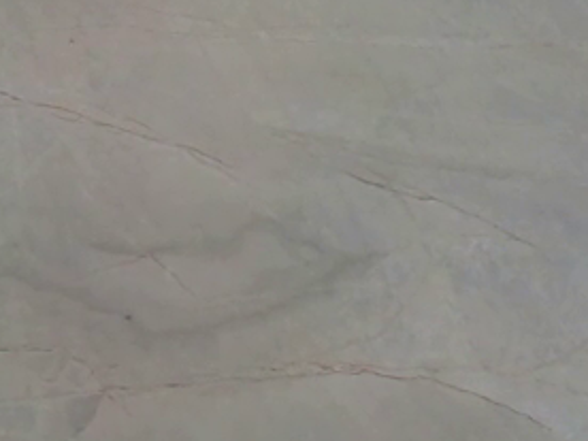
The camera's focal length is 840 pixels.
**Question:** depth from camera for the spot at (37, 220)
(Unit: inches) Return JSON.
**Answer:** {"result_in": 8.1}

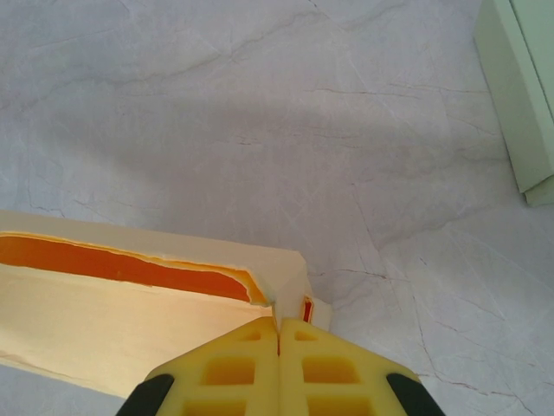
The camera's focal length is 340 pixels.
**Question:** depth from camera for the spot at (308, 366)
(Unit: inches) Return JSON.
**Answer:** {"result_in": 2.8}

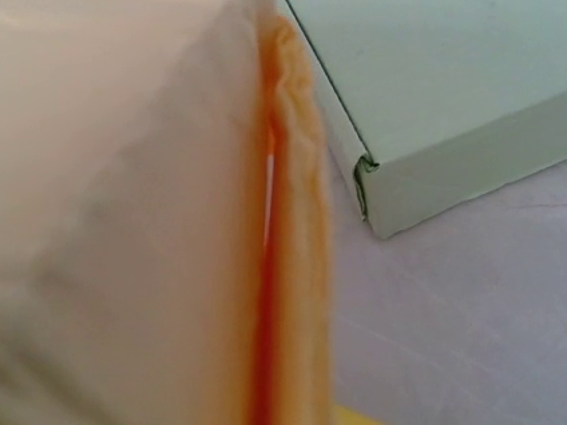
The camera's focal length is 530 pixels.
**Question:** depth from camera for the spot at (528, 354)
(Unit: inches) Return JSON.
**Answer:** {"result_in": 6.2}

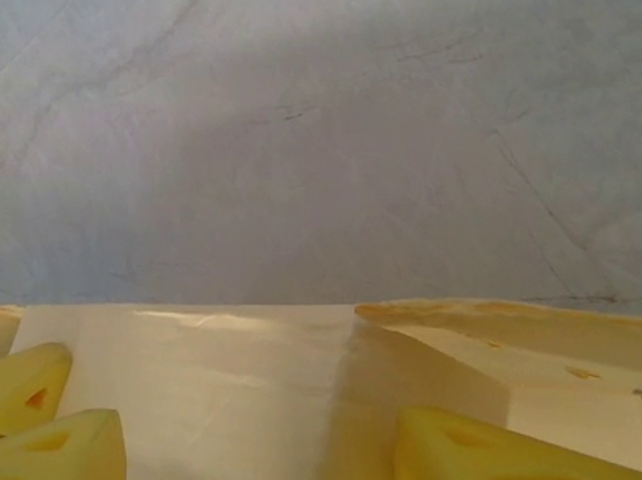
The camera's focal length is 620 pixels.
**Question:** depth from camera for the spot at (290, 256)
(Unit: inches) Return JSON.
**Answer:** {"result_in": 10.0}

